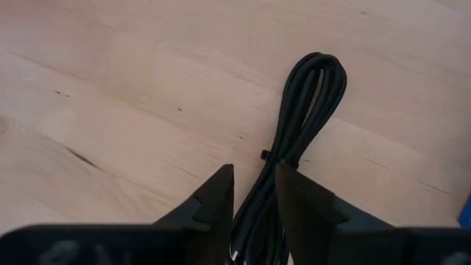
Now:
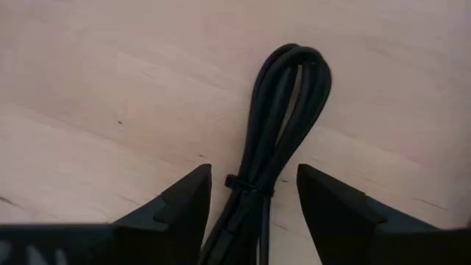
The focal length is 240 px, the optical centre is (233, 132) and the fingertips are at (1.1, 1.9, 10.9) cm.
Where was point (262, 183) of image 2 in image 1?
[290, 157]
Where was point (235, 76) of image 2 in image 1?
[269, 77]
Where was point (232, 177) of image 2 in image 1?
[267, 151]
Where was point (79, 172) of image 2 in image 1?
[147, 147]
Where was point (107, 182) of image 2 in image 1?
[168, 155]
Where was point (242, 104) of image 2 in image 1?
[275, 98]
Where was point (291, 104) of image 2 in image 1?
[314, 98]
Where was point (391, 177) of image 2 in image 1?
[396, 162]
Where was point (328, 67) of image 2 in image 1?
[344, 70]
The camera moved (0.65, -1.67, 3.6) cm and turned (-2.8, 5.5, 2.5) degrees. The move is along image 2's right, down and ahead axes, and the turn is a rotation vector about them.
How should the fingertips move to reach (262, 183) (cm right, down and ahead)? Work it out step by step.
In image 1: (290, 157)
Lens distortion: small
Corrected for the turn = (290, 157) rotated by (2.8, -5.5, -2.5) degrees = (267, 143)
Parallax in y = 143 - 183 = -40 px
Pixels from centre = 143 - 132 = 11 px
Depth = (focal length * move down - pixels from centre * move ahead) / parallax = (240 * (-1.67) - 11 * 3.6) / (-40) = (-400.8 - 39.6) / (-40) = -440.4 / (-40) = 11.0 cm
Right of the camera = (x - centre x) * depth / focal length = (262 - 233) * 11.0 / 240 = 1.3 cm
Down from the camera = (y - centre y) * depth / focal length = (183 - 132) * 11.0 / 240 = 2.3 cm
Offset = (right, down, depth) - fingertips = (1.3, 2.3, 11.0) - (1.1, 1.9, 10.9) = (0.2, 0.4, 0.1) cm
If I closed now, would that point be between the fingertips? yes
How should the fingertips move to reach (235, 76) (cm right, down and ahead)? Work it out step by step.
In image 1: (269, 77)
Lens distortion: small
Corrected for the turn = (269, 77) rotated by (2.8, -5.5, -2.5) degrees = (243, 64)
Parallax in y = 64 - 76 = -12 px
Pixels from centre = 64 - 132 = -68 px
Depth = (focal length * move down - pixels from centre * move ahead) / parallax = (240 * (-1.67) - (-68) * 3.6) / (-12) = (-400.8 - (-244.8)) / (-12) = -156 / (-12) = 13.0 cm
Right of the camera = (x - centre x) * depth / focal length = (235 - 233) * 13.0 / 240 = 0.1 cm
Down from the camera = (y - centre y) * depth / focal length = (76 - 132) * 13.0 / 240 = -3.0 cm
Offset = (right, down, depth) - fingertips = (0.1, -3.0, 13.0) - (1.1, 1.9, 10.9) = (-1.0, -4.9, 2.1) cm
If I closed now, would that point be between the fingertips? no
